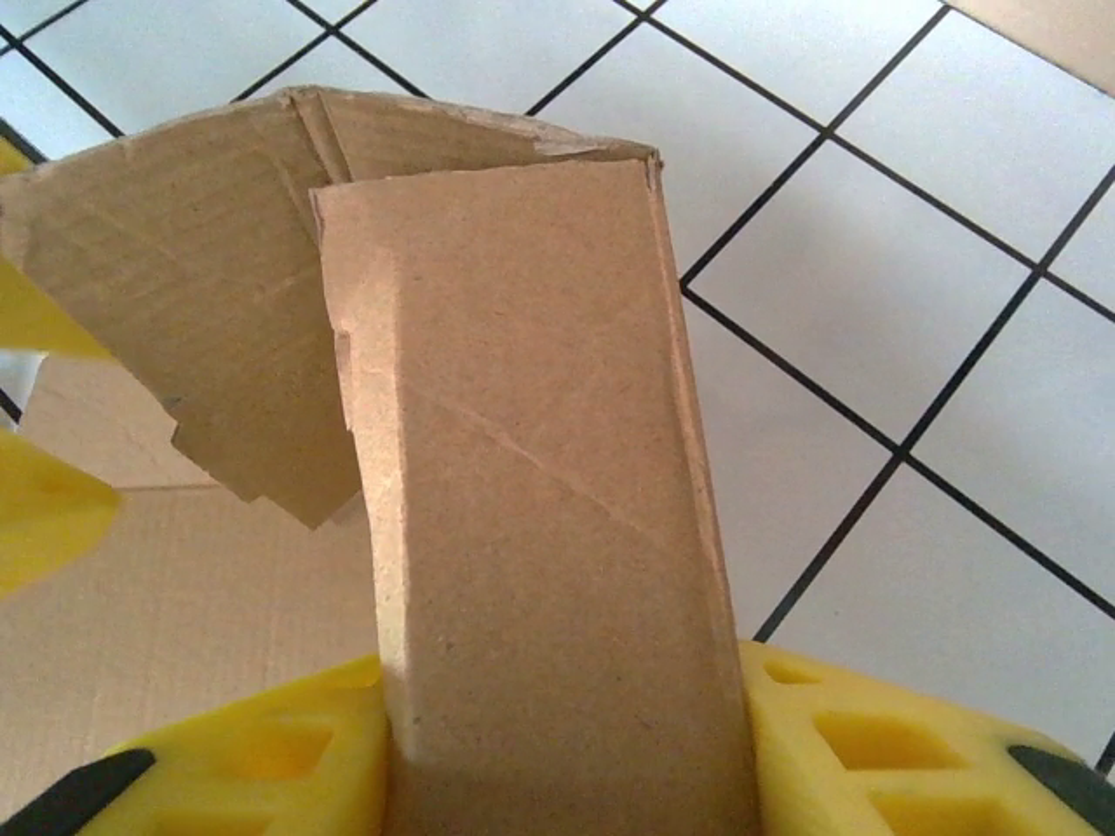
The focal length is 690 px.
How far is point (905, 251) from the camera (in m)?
0.268
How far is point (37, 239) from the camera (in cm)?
9.7
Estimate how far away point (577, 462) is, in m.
0.077
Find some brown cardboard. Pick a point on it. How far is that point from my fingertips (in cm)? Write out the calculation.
Where the fingertips would meet: pixel (572, 679), depth ≈ 9.3 cm
Brown cardboard: pixel (554, 610), depth ≈ 7.3 cm
Forward = object depth − fingertip depth = 7.3 − 9.3 = -2.0 cm
Right of the fingertips ≈ -0.2 cm
Down from the fingertips ≈ -1.5 cm
Distance = √(forward² + right² + down²) = √((-2.0)² + (-0.2)² + (-1.5)²) = 2.5 cm
